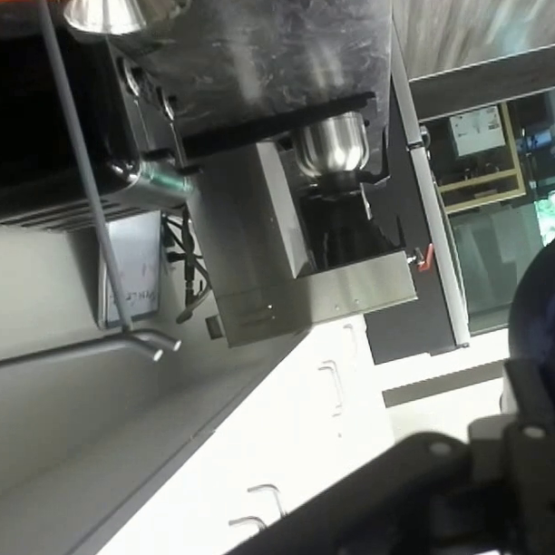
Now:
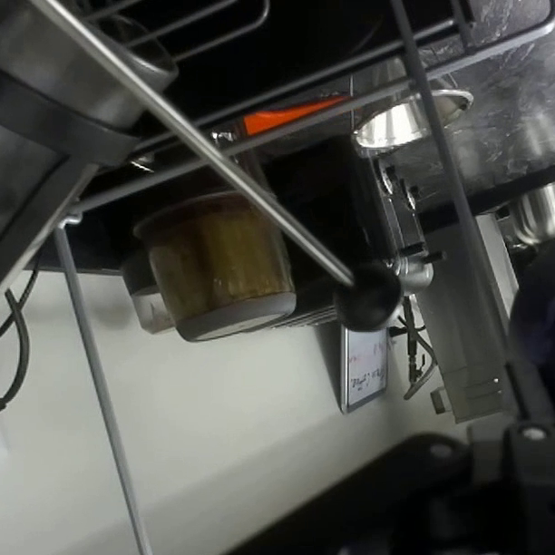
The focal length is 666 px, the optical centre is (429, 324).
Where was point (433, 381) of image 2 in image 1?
[206, 305]
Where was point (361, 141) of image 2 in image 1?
[72, 22]
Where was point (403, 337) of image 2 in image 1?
[181, 263]
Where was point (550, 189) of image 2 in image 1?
[331, 123]
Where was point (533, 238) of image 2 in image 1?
[314, 170]
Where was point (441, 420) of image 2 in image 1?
[216, 346]
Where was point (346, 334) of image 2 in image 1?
[108, 248]
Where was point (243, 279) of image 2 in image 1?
out of view
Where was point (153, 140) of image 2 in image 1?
out of view
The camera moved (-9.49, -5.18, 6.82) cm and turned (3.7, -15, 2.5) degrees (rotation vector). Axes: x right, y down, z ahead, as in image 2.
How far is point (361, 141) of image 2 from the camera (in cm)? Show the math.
Same point in image 1: (72, 22)
Lens distortion: small
With the camera's turn undone = (72, 22) rotated by (-3.7, 15, -2.5) degrees = (269, 109)
Shift in x = 269 - 361 = -92 px
Pixels from centre = 269 - 429 = -160 px
Depth = (focal length * move right - pixels from centre * move ahead) / shift = (666 * (-9.49) - (-160) * 6.82) / (-92) = (-6320.34 - (-1091.2)) / (-92) = -5229.14 / (-92) = 56.8 cm
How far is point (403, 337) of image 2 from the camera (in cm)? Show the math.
Same point in image 1: (181, 263)
Lens distortion: small
With the camera's turn undone = (181, 263) rotated by (-3.7, 15, -2.5) degrees = (365, 315)
Shift in x = 365 - 403 = -38 px
Pixels from centre = 365 - 429 = -64 px
Depth = (focal length * move right - pixels from centre * move ahead) / shift = (666 * (-9.49) - (-64) * 6.82) / (-38) = (-6320.34 - (-436.48)) / (-38) = -5883.86 / (-38) = 154.8 cm
